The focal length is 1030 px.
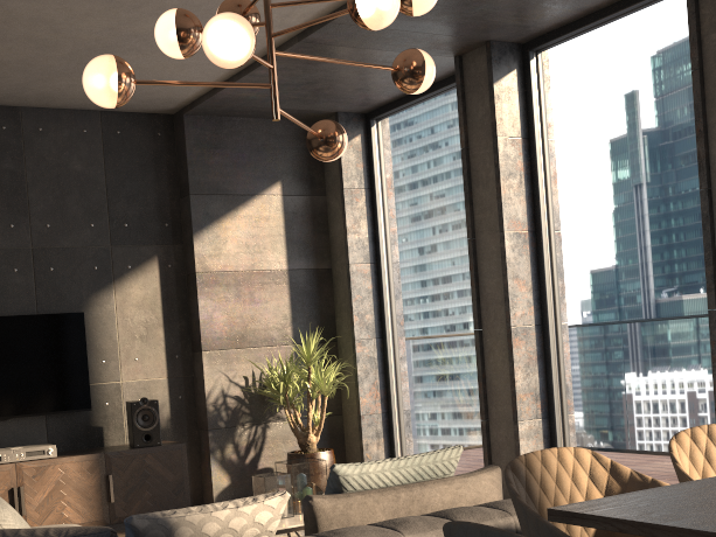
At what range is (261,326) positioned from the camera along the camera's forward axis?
26.5 feet

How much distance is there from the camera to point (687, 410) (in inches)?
224

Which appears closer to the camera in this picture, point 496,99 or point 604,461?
point 604,461

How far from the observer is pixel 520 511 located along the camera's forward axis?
2.56 meters

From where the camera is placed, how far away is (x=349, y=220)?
27.0 ft

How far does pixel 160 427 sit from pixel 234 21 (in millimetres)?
4249

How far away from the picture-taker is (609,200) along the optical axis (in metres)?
6.20

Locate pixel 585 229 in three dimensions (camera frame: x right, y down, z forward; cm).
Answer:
(139, -23, 636)

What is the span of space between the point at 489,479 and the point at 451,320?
399 cm

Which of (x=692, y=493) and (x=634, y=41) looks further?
(x=634, y=41)

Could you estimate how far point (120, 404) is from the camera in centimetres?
764

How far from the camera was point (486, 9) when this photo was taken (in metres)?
6.05

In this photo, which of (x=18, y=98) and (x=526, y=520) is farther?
(x=18, y=98)

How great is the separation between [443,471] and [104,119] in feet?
16.9

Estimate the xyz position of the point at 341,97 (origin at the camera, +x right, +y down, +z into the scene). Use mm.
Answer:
(-123, -1263, 7824)

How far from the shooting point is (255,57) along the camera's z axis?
3.92 m

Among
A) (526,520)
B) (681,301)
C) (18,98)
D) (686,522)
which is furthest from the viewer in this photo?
(18,98)

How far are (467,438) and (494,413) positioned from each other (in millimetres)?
750

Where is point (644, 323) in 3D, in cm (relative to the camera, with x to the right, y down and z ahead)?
(165, 32, 597)

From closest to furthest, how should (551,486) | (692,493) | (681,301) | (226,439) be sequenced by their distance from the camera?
1. (692,493)
2. (551,486)
3. (681,301)
4. (226,439)

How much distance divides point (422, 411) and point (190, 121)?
2831 mm

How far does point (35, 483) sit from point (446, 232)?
3.37 metres

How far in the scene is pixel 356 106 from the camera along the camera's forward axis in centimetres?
816
